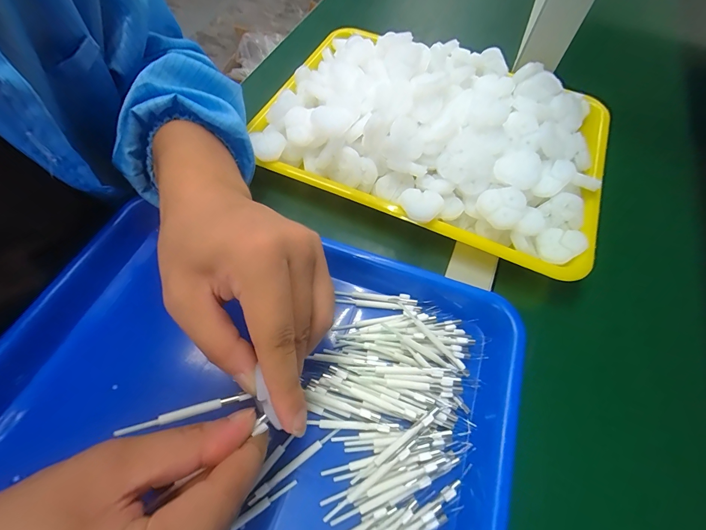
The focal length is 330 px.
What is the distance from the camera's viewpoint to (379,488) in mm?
205

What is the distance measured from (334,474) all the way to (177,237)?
0.17 metres

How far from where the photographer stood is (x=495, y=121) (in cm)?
29.6

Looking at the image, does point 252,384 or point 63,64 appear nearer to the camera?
point 252,384

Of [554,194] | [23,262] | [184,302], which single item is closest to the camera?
[184,302]

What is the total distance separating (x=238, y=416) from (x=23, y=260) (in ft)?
0.65

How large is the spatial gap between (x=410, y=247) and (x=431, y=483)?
0.18 meters

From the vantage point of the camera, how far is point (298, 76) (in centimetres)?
35.3

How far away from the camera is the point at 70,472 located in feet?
0.45

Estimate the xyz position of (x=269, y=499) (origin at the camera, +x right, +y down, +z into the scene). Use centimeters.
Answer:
(-5.1, 14.3, 20.3)

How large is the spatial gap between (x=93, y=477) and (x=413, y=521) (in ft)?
0.55

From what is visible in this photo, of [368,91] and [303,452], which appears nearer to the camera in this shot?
[303,452]

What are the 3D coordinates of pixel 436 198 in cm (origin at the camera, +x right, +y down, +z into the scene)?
(7.2, -5.7, 28.8)

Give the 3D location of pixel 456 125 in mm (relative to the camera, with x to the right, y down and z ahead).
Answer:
(93, -125, 299)

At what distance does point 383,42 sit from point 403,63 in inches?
1.72

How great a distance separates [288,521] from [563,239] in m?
0.29

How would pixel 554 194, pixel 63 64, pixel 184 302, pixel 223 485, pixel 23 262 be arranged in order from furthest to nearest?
pixel 554 194 → pixel 23 262 → pixel 63 64 → pixel 184 302 → pixel 223 485

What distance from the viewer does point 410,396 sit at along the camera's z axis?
8.99 inches

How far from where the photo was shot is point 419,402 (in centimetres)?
22.7

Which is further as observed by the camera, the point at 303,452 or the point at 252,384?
the point at 303,452

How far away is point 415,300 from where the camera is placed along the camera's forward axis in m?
0.27

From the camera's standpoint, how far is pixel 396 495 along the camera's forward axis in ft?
0.67

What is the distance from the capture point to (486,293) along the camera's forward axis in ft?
0.83
